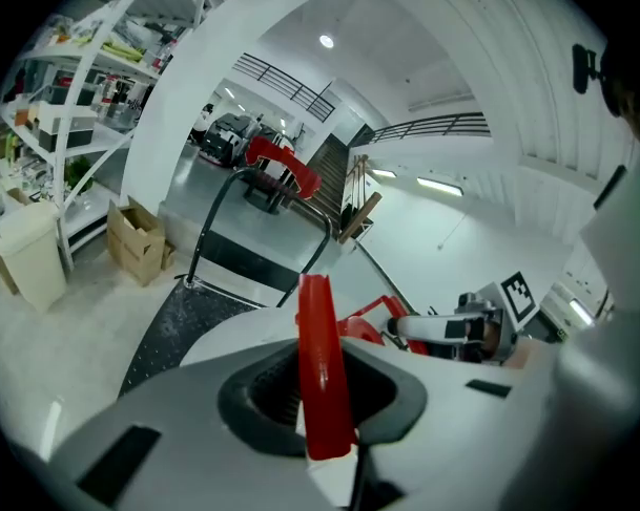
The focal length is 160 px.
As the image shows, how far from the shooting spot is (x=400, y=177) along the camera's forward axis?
4425mm

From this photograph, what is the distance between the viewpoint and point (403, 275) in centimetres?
308.9

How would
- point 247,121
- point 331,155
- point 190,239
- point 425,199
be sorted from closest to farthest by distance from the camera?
point 190,239
point 247,121
point 425,199
point 331,155

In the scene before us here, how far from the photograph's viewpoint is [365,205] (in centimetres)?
297.7

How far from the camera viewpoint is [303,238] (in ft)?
6.74

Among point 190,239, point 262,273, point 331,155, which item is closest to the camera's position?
point 262,273

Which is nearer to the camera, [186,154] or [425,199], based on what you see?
[186,154]

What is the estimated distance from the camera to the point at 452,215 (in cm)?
263.4

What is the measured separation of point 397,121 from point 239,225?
709.0cm

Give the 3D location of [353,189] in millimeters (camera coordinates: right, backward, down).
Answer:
(892, -3994, -1764)

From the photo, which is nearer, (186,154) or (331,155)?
(186,154)

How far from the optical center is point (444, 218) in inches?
109.36

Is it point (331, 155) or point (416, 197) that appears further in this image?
point (331, 155)

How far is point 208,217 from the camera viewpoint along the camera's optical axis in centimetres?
55.5

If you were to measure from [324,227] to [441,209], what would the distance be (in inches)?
102.92

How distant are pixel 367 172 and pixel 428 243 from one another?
3469mm

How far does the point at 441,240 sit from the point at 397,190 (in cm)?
232.4

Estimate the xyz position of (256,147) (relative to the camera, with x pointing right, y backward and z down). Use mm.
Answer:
(-657, -1418, -1142)

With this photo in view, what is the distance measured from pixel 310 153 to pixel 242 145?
1.47 meters

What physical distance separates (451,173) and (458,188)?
50.2 centimetres

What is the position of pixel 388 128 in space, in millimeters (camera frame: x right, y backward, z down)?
(2207, -4122, -4134)

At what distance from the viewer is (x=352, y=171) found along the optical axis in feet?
14.56

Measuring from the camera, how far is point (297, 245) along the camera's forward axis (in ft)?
5.85
